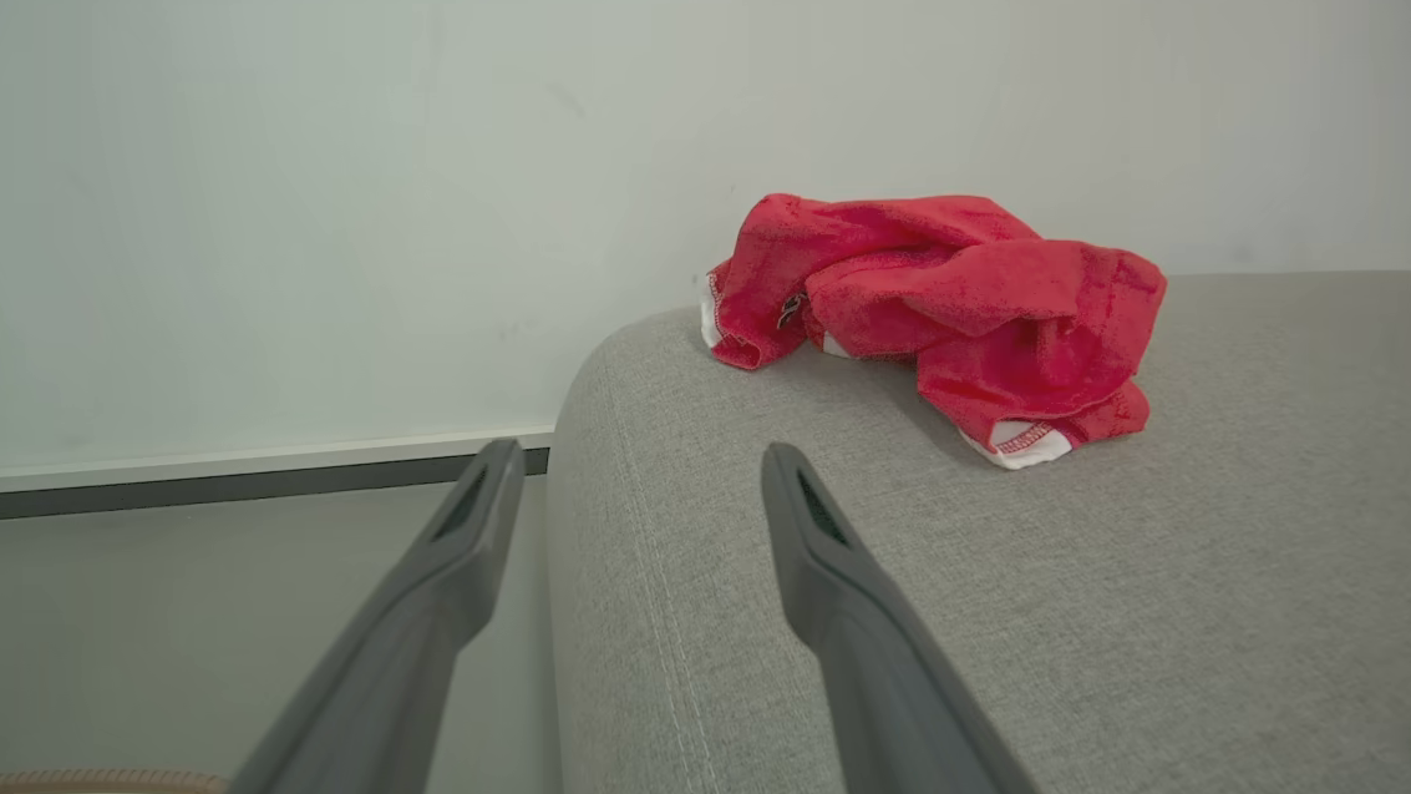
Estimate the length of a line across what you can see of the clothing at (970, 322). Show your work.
Physical span: about 18.1 cm
Edge pixels: (739, 237), (1134, 384)
Apparent span = sqrt((1134 - 739)^2 + (384 - 237)^2) = 421 px
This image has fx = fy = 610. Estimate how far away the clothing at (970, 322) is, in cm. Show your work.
Distance = focal length * physical span / apparent span = 610 * 18.1 / 421 = 26.2 cm
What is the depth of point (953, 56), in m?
0.575
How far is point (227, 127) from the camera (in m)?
0.511
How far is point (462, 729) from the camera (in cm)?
51.4
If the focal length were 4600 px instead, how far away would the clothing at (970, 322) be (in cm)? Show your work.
Distance = focal length * physical span / apparent span = 4600 * 18.1 / 421 = 197.8 cm
